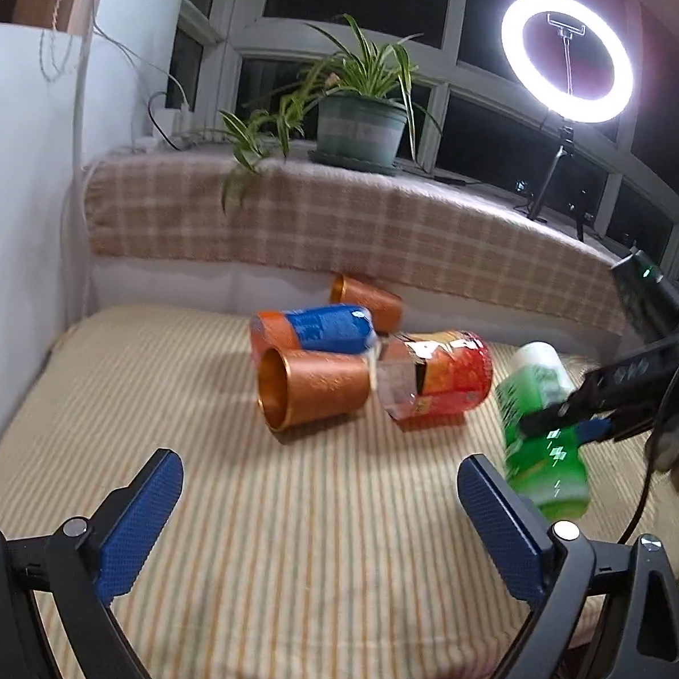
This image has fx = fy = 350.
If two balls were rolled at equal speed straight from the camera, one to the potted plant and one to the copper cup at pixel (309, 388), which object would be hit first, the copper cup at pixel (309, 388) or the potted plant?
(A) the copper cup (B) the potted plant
(A) the copper cup

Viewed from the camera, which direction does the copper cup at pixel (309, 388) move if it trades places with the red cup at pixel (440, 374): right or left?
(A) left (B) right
(B) right

